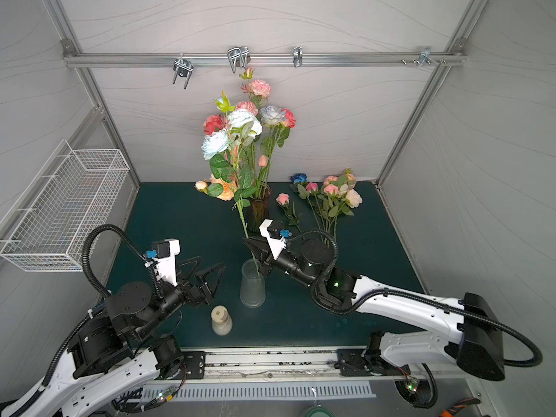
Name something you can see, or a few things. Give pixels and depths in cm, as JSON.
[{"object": "pink bud stem", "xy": [262, 160], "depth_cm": 90.2}, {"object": "dark blue small flower", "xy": [298, 177], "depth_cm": 120.2}, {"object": "cream capped bottle", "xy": [222, 322], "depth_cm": 73.6}]
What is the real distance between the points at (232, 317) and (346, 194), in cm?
72.3
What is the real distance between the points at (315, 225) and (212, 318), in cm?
57.1
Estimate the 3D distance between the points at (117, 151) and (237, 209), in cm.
43.6
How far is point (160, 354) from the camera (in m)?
0.65
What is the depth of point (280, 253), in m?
0.60
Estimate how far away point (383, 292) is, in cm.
49.9
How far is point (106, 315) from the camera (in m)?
0.47
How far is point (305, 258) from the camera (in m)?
0.52
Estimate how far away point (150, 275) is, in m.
0.48
